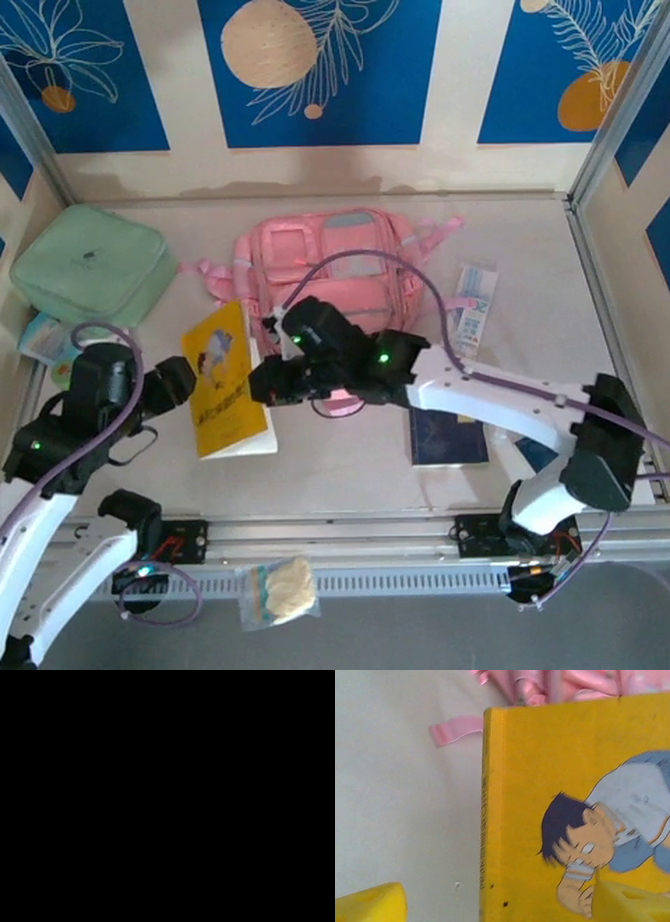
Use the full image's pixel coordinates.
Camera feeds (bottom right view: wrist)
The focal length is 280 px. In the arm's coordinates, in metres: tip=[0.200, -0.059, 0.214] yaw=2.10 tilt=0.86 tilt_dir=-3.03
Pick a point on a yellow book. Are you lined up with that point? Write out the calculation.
Yellow book: at (587, 763)
Spot straight below the gripper: (410, 883)
Offset right in the image ≈ 0.055 m
Offset up in the image ≈ 0.060 m
Image right, in the arm's axes = (cos(yaw), sin(yaw)) = (cos(2.10), sin(2.10)) = (-0.505, 0.863)
Image up, in the arm's axes = (-sin(yaw), cos(yaw)) = (-0.863, -0.505)
Move = offset right × image right + offset up × image up = 0.055 × (-0.505, 0.863) + 0.060 × (-0.863, -0.505) = (-0.080, 0.017) m
Goal = tip + move = (0.200, -0.059) + (-0.080, 0.017) = (0.120, -0.042) m
Length of the move = √((-0.080)² + 0.017²) = 0.082 m
Lined up (within 0.02 m)? 0.082 ≥ 0.02, so no
